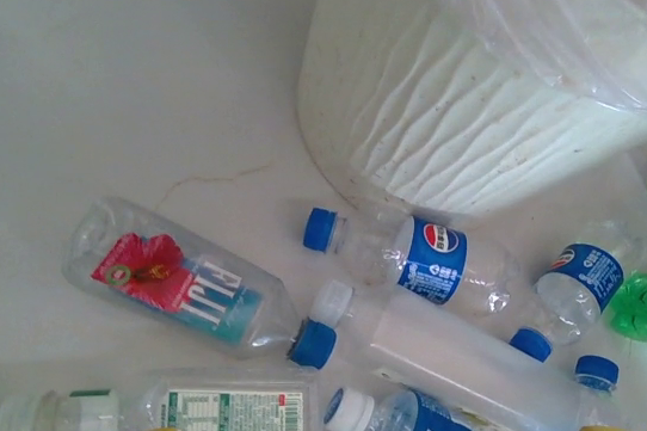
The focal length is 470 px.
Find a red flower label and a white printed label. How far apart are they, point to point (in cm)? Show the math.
Red flower label: pixel (145, 269), depth: about 26.2 cm
White printed label: pixel (213, 420), depth: about 24.5 cm
Difference in the image plane: about 9.1 cm
Depth difference = 26.2 - 24.5 = 1.7 cm
Straight-line distance = sqrt(difference in the image plane^2 + depth difference^2) = sqrt(9.1^2 + 1.7^2) = 9.3 cm
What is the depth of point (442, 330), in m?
0.318
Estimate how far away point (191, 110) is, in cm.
35.0
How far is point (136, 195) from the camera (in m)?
0.319
